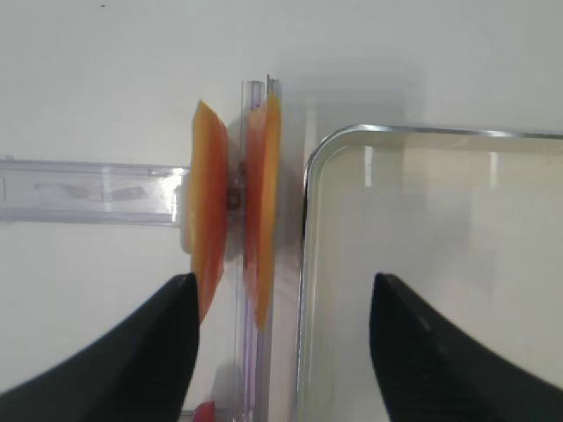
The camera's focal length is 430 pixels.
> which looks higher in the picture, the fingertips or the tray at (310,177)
The tray at (310,177) is higher in the picture.
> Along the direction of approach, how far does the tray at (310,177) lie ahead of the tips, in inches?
Looks like 5.0 in.
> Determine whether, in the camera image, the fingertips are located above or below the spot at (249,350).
In the camera image, the fingertips are above the spot at (249,350).
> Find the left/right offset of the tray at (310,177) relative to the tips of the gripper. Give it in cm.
From here, 1.6 cm to the right.
